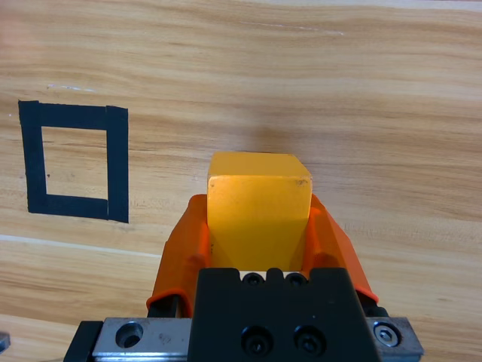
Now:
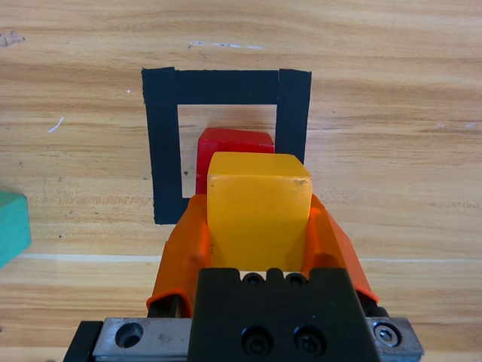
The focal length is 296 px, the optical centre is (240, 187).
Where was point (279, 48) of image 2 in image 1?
[105, 91]
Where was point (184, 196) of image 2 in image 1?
[47, 192]
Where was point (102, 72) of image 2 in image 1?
out of view
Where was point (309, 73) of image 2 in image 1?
[126, 109]
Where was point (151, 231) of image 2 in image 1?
[26, 217]
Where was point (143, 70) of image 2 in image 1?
[19, 101]
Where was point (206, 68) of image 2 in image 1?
[59, 102]
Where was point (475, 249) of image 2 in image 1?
hidden
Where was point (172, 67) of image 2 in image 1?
[37, 100]
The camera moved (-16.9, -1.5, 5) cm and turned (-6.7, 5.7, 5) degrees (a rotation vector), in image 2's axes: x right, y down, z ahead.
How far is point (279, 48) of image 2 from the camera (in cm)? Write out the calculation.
In image 1: (105, 91)
Lens distortion: small
Without the rotation = (105, 91) rotated by (6.7, -5.7, -5) degrees = (50, 59)
Parallax in x = 50 − 279 = -229 px
Pixels from centre = 50 − 240 = -190 px
Depth = (focal length × move right − pixels from centre × move ahead) ÷ parallax = (296 × (-16.9) − (-190) × 5) ÷ (-229) = (-5002.4 − (-950)) ÷ (-229) = -4052.4 ÷ (-229) = 17.7 cm
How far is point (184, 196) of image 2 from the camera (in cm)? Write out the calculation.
In image 1: (47, 192)
Lens distortion: small
Without the rotation = (47, 192) rotated by (6.7, -5.7, -5) degrees = (1, 176)
Parallax in x = 1 − 184 = -183 px
Pixels from centre = 1 − 240 = -239 px
Depth = (focal length × move right − pixels from centre × move ahead) ÷ parallax = (296 × (-16.9) − (-239) × 5) ÷ (-183) = (-5002.4 − (-1195)) ÷ (-183) = -3807.4 ÷ (-183) = 20.8 cm
